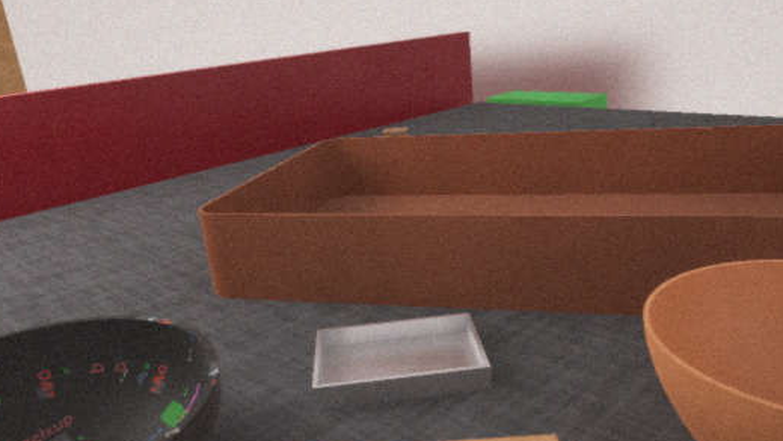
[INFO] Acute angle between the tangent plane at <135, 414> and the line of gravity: 60 degrees
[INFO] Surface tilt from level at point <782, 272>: 82 degrees
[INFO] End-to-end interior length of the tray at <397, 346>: 7.1 centimeters
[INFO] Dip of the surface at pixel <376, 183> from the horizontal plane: 90 degrees
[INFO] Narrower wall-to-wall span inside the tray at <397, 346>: 5.0 centimeters
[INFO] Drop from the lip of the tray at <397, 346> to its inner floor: 0.9 centimeters
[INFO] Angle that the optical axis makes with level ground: 17 degrees
